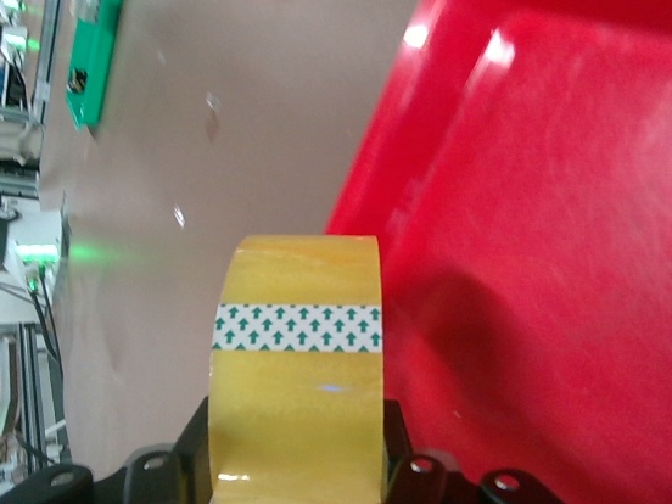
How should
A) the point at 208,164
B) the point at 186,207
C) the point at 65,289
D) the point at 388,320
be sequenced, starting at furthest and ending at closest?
1. the point at 65,289
2. the point at 186,207
3. the point at 208,164
4. the point at 388,320

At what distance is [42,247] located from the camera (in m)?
1.045

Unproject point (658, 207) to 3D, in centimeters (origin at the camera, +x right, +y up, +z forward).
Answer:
(10.8, 1.5, 15.6)

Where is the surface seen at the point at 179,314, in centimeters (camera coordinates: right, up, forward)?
(-16.5, -6.6, 49.4)

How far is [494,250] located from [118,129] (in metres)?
0.736

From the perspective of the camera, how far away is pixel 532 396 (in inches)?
7.30

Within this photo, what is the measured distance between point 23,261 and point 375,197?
1.070 m

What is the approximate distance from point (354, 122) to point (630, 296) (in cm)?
18.3

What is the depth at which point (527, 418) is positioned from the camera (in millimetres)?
187

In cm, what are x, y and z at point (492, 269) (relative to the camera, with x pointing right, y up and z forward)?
(6.8, -0.8, 20.4)

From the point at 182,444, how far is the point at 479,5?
203 mm

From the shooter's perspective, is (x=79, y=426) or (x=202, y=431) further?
(x=79, y=426)

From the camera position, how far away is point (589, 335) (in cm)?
17.0

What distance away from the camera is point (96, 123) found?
2.981 feet

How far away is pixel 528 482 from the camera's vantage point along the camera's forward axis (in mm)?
106

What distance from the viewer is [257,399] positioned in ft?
0.405

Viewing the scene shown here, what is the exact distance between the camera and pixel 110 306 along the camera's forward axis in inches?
28.71

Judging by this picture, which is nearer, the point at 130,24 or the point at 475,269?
the point at 475,269

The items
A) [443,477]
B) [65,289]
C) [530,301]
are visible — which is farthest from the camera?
[65,289]

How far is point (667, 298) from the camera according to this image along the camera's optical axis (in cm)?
15.2

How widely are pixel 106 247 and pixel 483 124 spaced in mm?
717

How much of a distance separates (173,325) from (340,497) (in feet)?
1.381

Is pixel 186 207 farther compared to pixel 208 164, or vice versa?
pixel 186 207
